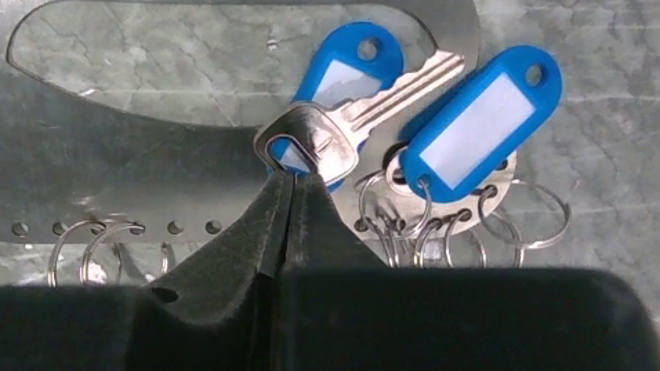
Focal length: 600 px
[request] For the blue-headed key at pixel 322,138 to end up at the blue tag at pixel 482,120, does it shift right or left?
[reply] Right.
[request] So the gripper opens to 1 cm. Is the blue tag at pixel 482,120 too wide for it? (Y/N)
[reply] Y.
